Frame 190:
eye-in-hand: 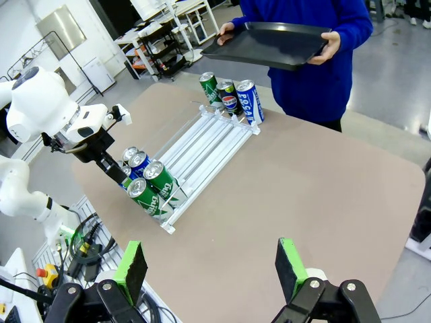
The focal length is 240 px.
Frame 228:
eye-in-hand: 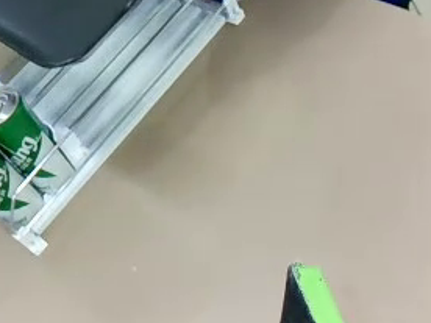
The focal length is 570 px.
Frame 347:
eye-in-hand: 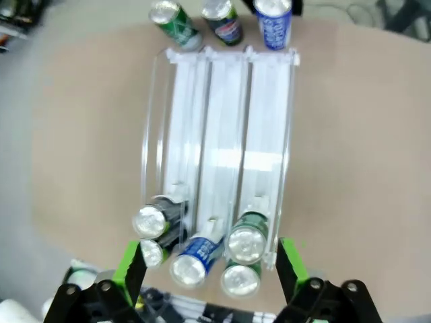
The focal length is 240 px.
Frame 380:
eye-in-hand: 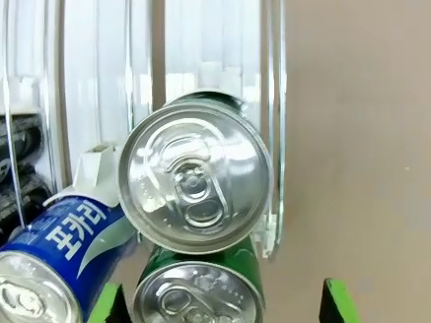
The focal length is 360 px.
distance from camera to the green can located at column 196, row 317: 4.9 inches
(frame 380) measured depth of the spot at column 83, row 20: 9.1 inches
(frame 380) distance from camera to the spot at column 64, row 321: 5.1 inches
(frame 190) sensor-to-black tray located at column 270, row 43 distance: 24.5 inches
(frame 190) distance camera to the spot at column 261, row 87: 90.4 inches
